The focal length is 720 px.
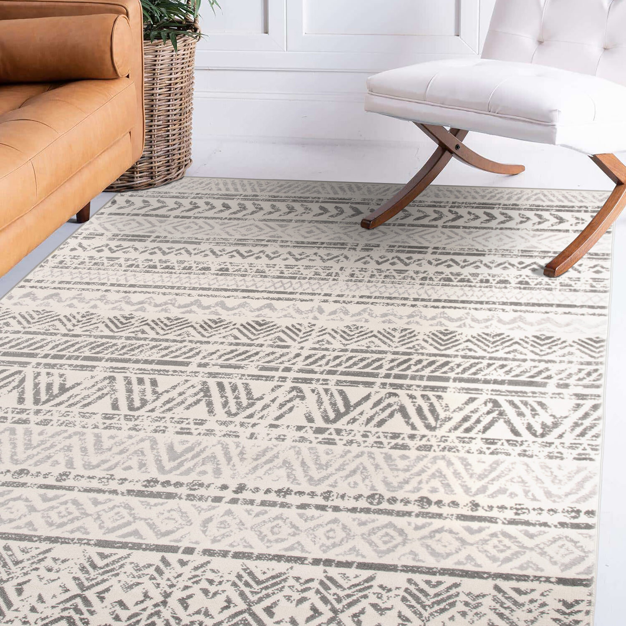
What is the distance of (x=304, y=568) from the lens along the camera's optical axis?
3.32ft

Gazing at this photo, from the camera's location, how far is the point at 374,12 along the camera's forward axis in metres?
2.88

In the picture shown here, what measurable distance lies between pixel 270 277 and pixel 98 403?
638mm

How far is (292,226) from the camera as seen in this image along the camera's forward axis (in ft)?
7.17

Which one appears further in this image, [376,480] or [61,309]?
[61,309]

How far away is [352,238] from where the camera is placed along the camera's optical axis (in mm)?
2102

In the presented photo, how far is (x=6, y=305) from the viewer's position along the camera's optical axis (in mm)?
1734

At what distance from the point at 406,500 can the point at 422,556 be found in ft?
0.39

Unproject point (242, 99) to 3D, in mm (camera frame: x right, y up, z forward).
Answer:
(-305, 921, 3098)

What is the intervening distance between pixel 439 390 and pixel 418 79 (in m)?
0.94

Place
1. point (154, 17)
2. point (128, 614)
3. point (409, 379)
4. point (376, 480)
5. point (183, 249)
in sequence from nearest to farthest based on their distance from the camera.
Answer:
point (128, 614) < point (376, 480) < point (409, 379) < point (183, 249) < point (154, 17)

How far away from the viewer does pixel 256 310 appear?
1.72 m

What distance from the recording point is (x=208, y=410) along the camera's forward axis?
136cm

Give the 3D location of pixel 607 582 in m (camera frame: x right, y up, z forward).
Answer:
(0.41, -0.37, 1.00)

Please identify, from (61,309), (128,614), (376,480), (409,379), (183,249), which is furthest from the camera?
(183,249)

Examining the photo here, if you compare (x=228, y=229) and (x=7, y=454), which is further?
(x=228, y=229)

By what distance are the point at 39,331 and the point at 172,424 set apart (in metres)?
0.50

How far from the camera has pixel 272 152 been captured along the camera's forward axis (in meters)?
2.92

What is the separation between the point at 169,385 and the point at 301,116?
192 cm

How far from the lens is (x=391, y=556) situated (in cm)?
103

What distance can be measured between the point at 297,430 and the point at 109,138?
111cm

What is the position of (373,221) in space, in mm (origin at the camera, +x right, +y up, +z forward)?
(180, 274, 2152)

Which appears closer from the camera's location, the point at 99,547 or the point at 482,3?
the point at 99,547
